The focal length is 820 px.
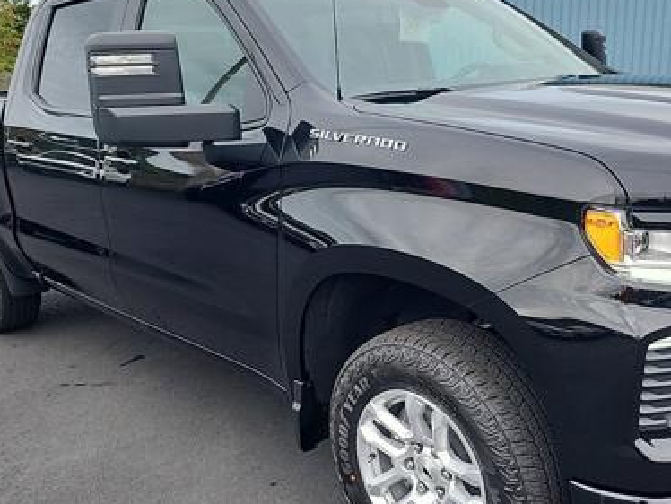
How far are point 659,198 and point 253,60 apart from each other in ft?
4.86

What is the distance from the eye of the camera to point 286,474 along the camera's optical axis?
3141 millimetres

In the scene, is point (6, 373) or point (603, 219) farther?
point (6, 373)

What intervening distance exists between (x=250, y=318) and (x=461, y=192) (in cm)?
104

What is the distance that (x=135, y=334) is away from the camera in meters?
4.86

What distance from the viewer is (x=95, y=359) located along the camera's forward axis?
4.49 metres

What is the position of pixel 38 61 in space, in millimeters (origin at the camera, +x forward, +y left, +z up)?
(4180, 1418, 910)

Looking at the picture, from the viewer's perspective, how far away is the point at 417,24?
316cm

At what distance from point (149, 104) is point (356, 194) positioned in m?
0.67

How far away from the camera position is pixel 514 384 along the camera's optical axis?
2003mm

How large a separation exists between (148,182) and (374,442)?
1.33 m

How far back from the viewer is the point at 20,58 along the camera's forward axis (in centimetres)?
433

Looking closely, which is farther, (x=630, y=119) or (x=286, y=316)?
(x=286, y=316)

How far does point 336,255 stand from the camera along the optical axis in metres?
2.33

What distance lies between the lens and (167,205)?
3.00 metres

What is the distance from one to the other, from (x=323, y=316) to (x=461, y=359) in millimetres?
598

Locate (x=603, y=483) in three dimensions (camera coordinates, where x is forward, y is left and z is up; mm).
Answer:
(1821, -615, -532)

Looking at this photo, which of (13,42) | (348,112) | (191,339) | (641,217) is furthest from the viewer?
(13,42)

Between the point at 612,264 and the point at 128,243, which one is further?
the point at 128,243

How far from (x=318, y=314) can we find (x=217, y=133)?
619 millimetres

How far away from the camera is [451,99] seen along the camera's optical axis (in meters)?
2.51

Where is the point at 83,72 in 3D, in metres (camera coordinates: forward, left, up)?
(3.78, 1.10, 0.78)

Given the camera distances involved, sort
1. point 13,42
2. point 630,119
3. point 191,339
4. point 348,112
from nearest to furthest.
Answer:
point 630,119 < point 348,112 < point 191,339 < point 13,42
